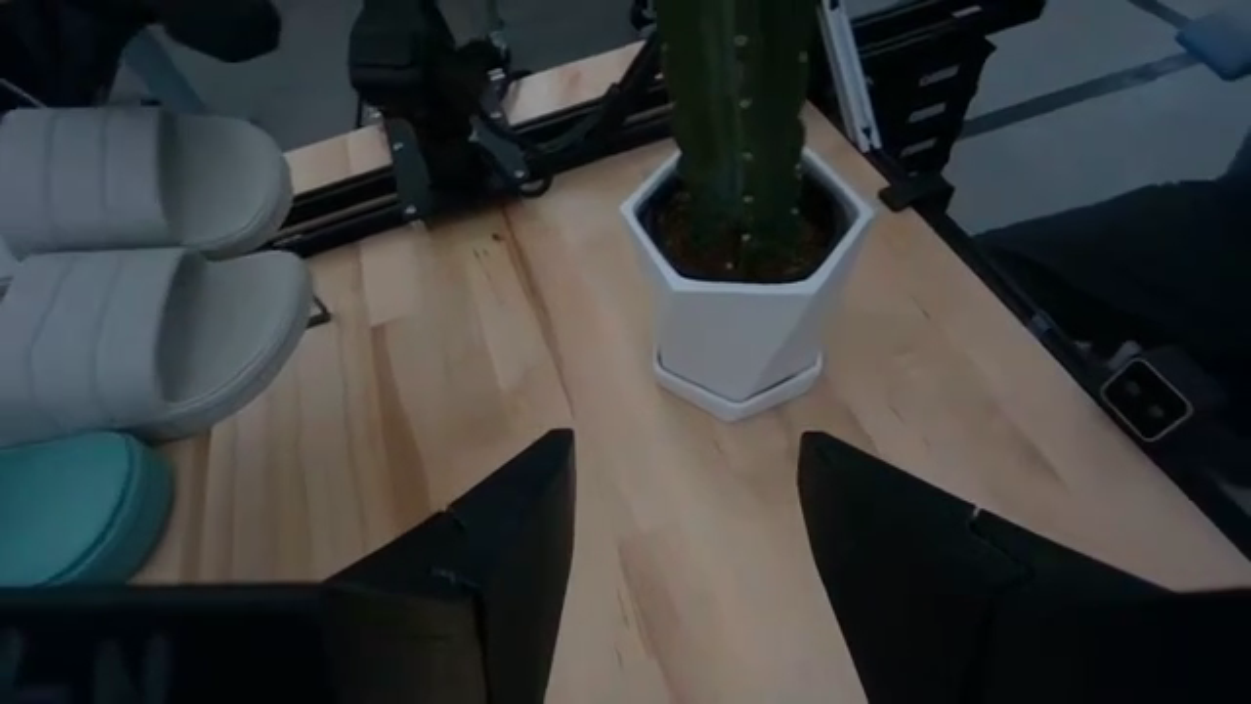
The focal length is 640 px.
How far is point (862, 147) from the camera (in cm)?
60.3
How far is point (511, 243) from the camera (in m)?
0.584
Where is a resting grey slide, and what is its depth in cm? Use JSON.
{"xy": [149, 333], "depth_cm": 29.9}
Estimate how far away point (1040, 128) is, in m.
1.694
